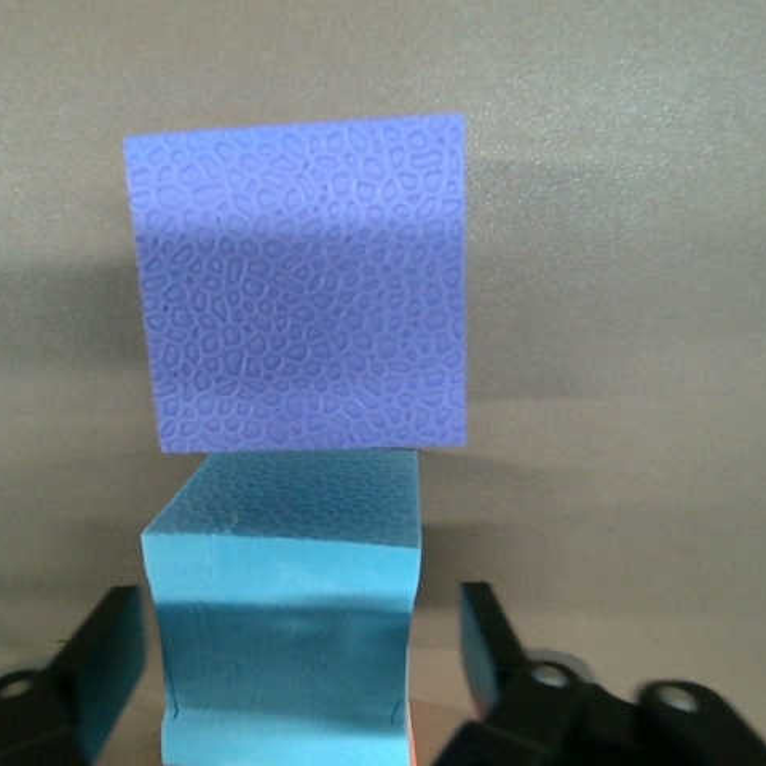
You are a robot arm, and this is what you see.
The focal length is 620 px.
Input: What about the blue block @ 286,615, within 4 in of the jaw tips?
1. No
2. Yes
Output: 2. Yes
